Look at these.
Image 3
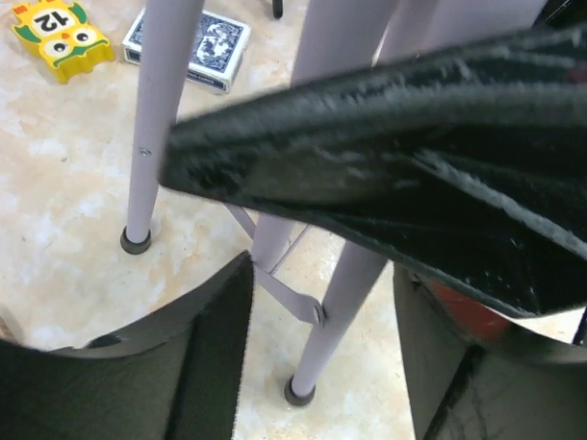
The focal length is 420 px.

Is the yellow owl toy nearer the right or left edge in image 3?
Left.
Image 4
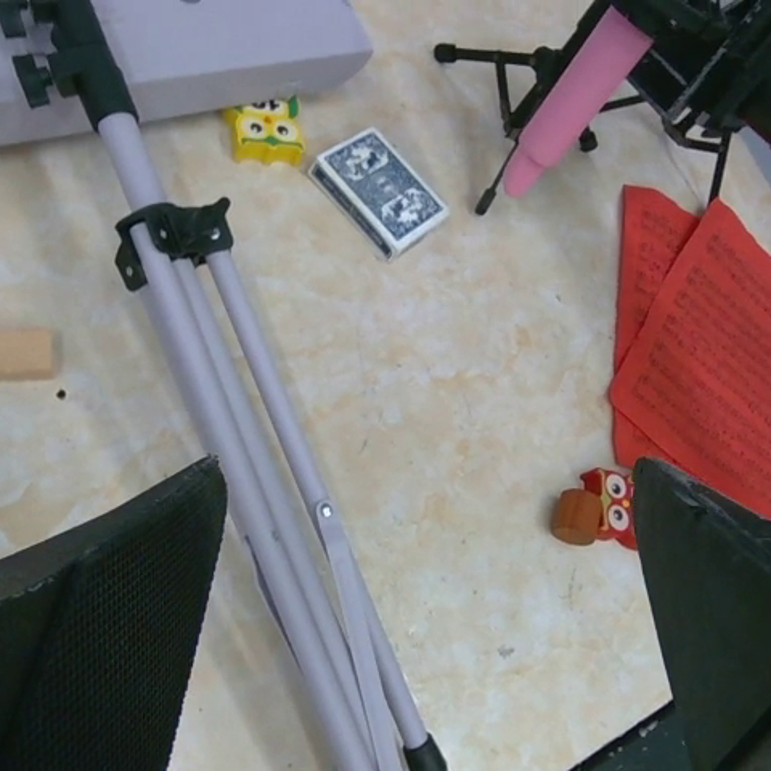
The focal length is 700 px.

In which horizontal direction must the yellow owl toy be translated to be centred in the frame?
Right.
